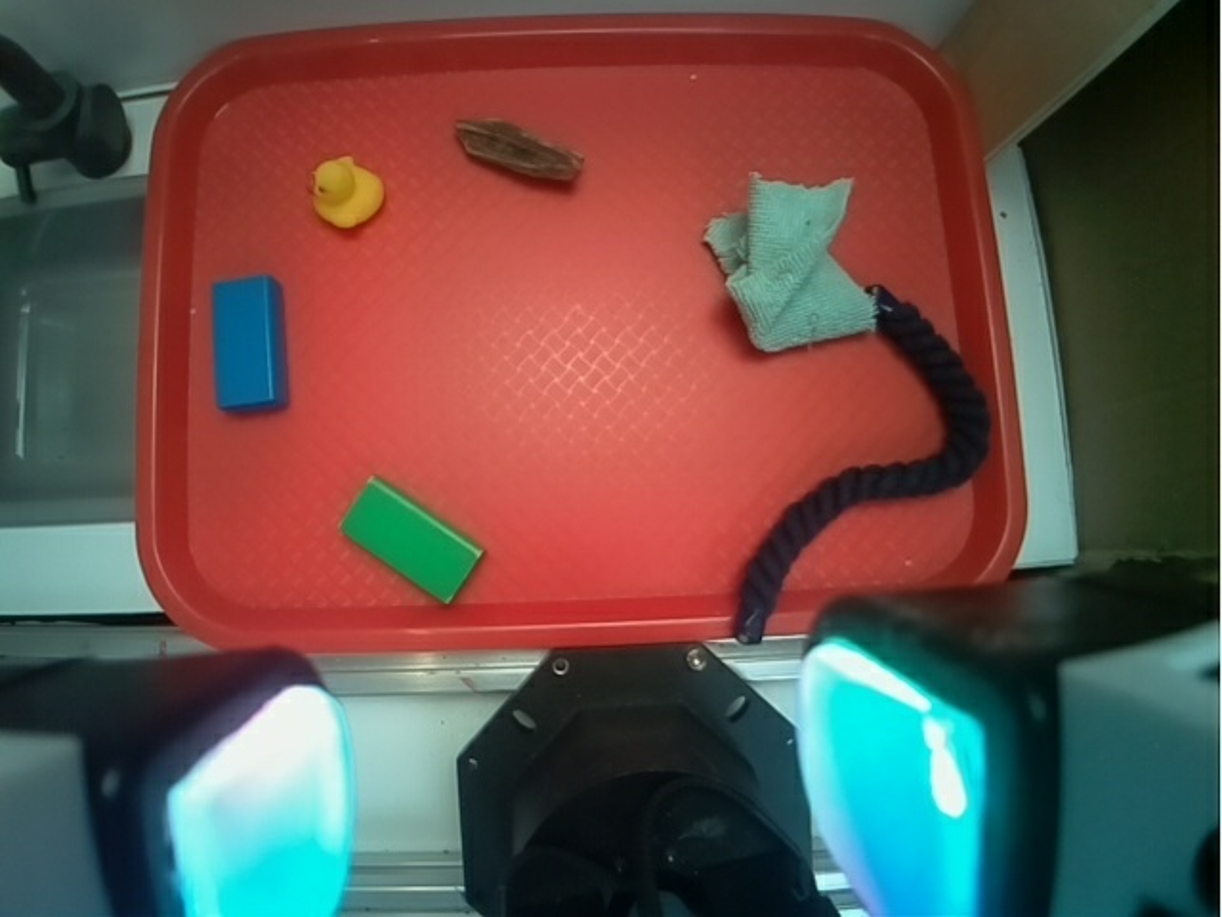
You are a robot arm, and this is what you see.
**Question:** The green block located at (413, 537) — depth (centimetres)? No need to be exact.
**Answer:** 29 cm

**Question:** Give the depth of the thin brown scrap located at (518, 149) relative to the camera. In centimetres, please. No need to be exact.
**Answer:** 31 cm

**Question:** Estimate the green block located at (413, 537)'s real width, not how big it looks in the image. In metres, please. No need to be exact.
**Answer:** 0.03 m

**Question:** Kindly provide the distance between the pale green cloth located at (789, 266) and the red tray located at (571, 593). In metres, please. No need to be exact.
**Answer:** 0.18 m

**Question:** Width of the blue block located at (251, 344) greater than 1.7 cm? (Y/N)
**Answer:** Y

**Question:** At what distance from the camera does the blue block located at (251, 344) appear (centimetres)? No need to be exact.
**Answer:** 29 cm

